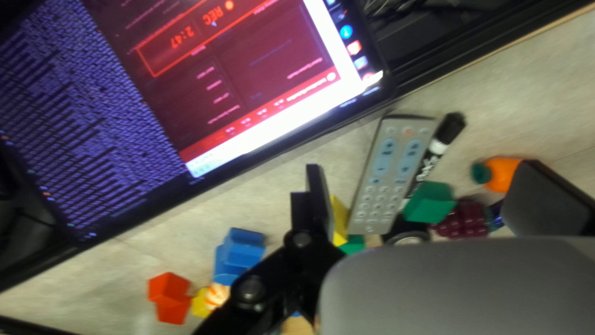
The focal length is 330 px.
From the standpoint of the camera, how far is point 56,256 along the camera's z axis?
1.353ft

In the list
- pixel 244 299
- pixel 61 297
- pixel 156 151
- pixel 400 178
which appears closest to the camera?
pixel 244 299

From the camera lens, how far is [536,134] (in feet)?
1.036

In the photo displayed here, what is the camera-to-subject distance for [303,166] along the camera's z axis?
0.328 m

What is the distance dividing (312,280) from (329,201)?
0.113 ft

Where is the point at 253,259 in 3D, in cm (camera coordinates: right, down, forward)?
(-4.9, 10.4, 38.8)

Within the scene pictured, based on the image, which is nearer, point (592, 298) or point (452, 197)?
point (592, 298)

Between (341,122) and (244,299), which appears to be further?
(341,122)

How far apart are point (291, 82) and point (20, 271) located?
1.482 ft

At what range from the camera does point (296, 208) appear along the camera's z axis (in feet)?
0.420

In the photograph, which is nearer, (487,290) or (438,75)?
(487,290)

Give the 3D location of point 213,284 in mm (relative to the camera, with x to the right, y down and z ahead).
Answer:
(-110, 156, 453)

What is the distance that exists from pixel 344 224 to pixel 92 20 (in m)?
0.296

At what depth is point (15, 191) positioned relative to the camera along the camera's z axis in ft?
1.117

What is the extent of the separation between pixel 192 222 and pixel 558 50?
0.376 meters

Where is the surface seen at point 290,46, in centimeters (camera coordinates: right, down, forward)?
(-0.3, -8.9, 24.1)

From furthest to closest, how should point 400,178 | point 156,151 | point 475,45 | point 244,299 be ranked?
1. point 400,178
2. point 156,151
3. point 475,45
4. point 244,299

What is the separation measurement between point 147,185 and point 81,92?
0.314 ft

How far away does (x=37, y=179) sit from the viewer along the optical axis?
0.327 meters

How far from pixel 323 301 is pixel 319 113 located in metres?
0.204

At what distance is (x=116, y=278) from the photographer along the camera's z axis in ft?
1.626

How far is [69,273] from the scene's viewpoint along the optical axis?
1.541ft

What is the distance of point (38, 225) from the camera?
14.76 inches
